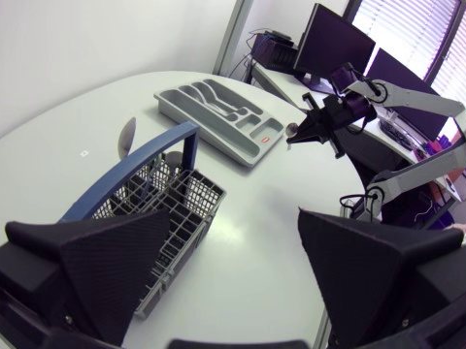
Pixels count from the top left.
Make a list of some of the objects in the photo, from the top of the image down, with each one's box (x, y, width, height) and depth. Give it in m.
- black computer monitor: [294, 4, 81, 89]; 1.148 m
- black computer monitor: [367, 48, 81, 93]; 1.318 m
- gray cutlery tray: [154, 79, 130, 88]; 0.618 m
- black keyboard: [379, 119, 34, 31]; 1.349 m
- dishwasher cutlery basket: [60, 122, 165, 196]; 0.294 m

